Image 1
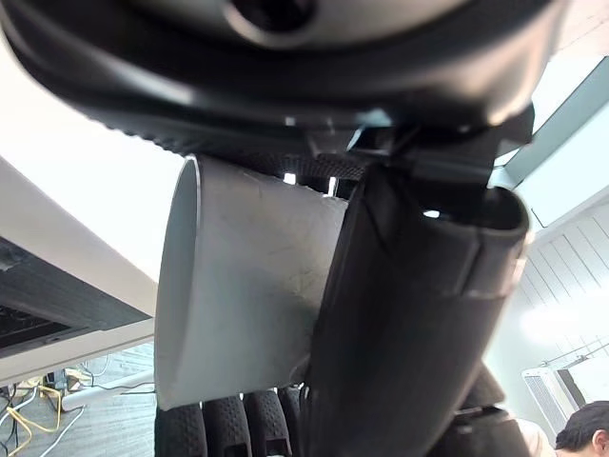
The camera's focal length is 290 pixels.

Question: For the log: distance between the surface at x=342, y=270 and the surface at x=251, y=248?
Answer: About 3.0 cm

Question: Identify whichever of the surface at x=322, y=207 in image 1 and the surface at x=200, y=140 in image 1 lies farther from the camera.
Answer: The surface at x=322, y=207 in image 1

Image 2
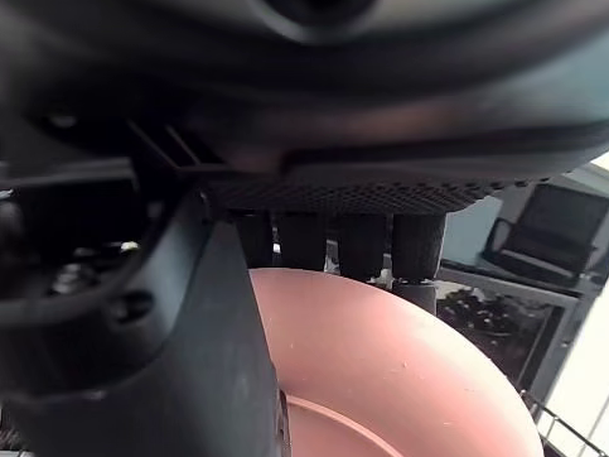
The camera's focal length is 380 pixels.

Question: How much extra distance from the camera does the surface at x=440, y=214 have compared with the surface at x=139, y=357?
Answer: About 6.6 cm

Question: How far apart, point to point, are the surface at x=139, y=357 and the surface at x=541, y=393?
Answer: About 53.7 cm

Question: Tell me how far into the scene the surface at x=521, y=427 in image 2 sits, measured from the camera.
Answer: About 9.7 cm

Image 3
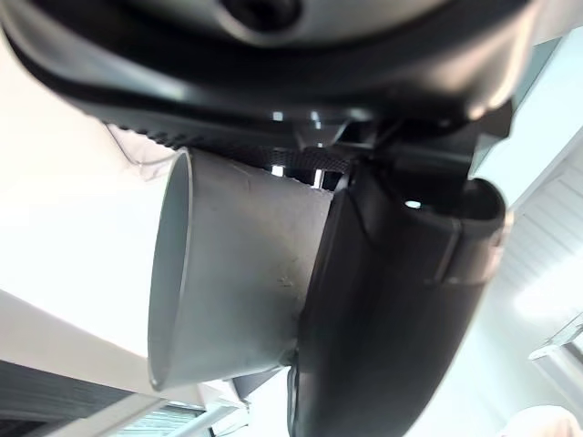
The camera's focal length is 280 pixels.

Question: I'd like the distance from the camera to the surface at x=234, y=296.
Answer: About 8.3 cm

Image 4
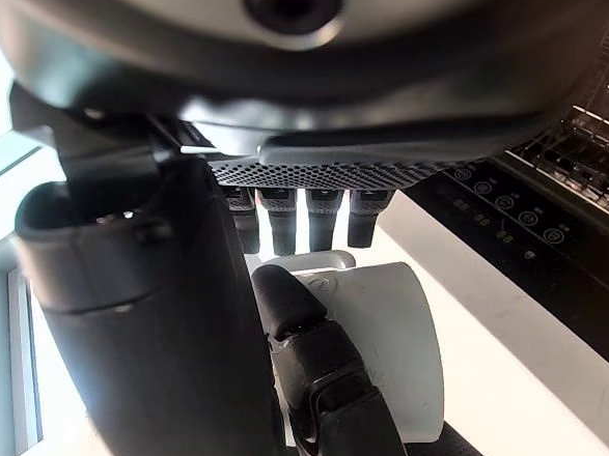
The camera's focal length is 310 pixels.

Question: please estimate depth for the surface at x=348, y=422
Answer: About 8.3 cm

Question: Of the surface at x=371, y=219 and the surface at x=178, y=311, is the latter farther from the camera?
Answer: Nope

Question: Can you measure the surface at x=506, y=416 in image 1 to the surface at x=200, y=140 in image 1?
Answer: About 11.4 cm

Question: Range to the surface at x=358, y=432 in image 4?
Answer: About 8.2 cm

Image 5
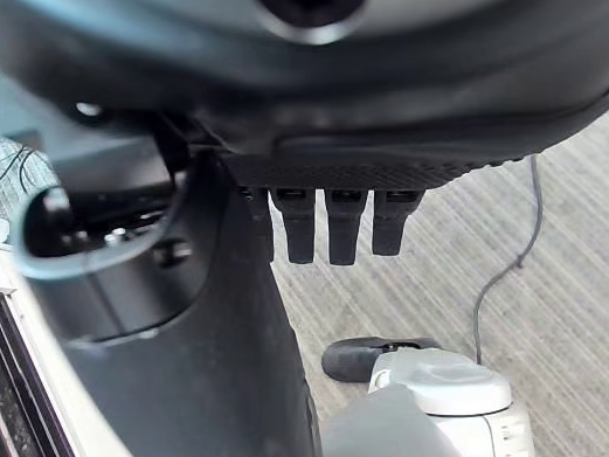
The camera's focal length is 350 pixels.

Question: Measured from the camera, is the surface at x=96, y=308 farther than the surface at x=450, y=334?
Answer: Nope

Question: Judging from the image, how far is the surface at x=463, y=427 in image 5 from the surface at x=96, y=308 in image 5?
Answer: About 27.1 cm

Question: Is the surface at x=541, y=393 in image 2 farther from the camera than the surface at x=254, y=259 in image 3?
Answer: Yep

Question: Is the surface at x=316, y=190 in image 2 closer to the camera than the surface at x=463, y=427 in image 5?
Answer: Yep

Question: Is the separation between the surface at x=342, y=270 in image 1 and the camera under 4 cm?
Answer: Nope

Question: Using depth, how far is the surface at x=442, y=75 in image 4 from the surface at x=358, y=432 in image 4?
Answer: About 8.5 cm

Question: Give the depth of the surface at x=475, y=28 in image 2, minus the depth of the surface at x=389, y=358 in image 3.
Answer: -2.4 cm

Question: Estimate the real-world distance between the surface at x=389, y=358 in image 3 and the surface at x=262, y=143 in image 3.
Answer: About 5.7 cm

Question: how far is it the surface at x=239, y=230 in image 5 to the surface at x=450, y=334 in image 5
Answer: About 59.8 cm

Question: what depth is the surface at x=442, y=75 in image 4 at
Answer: About 4.5 cm

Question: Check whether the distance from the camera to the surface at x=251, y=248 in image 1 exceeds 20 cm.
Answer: Nope

